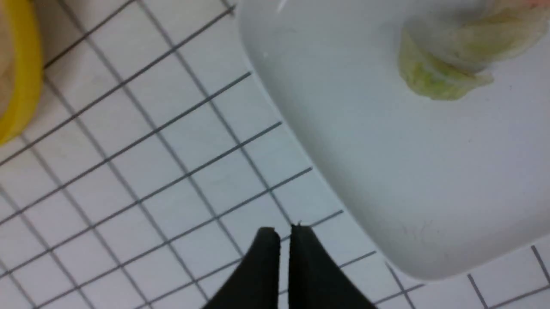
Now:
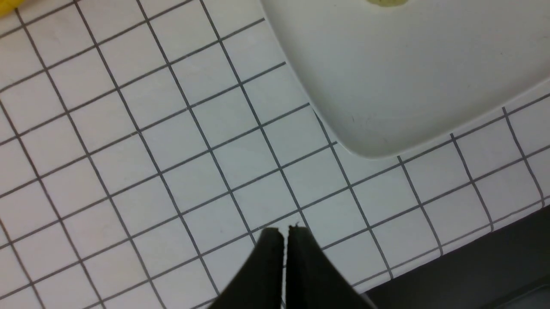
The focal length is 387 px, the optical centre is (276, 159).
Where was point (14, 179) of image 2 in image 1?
[52, 296]
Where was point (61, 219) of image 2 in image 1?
out of view
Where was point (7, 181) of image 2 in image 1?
[46, 298]
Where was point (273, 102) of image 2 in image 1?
[307, 210]
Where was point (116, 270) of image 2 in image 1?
out of view
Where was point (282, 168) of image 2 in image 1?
hidden
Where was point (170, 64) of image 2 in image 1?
[188, 176]
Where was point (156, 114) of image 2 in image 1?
[180, 229]
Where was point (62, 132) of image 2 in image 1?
[89, 251]
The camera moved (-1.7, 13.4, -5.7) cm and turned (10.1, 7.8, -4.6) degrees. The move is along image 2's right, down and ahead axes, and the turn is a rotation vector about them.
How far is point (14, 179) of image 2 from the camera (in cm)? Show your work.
Same point in image 1: (52, 296)
Lens distortion: small
Corrected for the turn = (52, 296) rotated by (-10.1, -7.8, 4.6) degrees = (-65, 373)
Shift in y = 373 - 179 = 194 px
Pixels from centre = 373 - 159 = 214 px
Depth = (focal length × move down - pixels from centre × move ahead) / shift = (387 × 13.4 - 214 × (-5.7)) / 194 = (5185.8 - (-1219.8)) / 194 = 6405.6 / 194 = 33.0 cm
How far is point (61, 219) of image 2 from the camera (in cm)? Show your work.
Same point in image 1: out of view, so can't triangulate
Depth ≈ 33.1 cm
